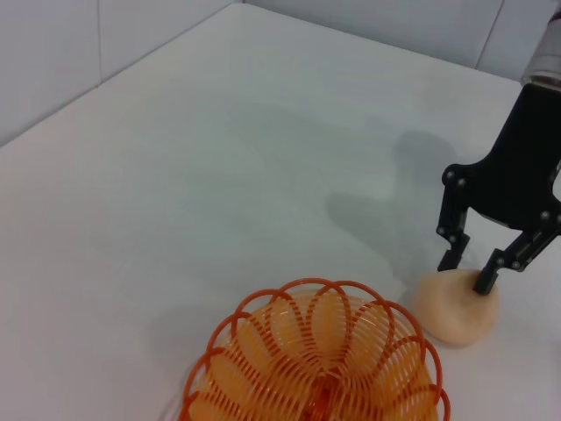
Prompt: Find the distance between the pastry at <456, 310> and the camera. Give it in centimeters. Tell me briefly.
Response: Close to 37.2 cm.

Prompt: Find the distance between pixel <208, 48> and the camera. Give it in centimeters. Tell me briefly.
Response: Close to 70.1 cm.

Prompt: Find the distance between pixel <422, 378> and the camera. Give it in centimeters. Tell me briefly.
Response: Close to 31.3 cm.

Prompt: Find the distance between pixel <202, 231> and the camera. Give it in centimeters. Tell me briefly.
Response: Close to 43.4 cm.

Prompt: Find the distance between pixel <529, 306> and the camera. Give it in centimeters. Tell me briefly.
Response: Close to 43.0 cm.

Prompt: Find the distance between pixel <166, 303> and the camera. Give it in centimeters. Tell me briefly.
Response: Close to 37.2 cm.

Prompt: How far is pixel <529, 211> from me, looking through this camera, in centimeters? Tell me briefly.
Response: 33.1 cm or so.

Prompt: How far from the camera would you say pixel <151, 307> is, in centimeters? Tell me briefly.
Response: Around 36.8 cm.

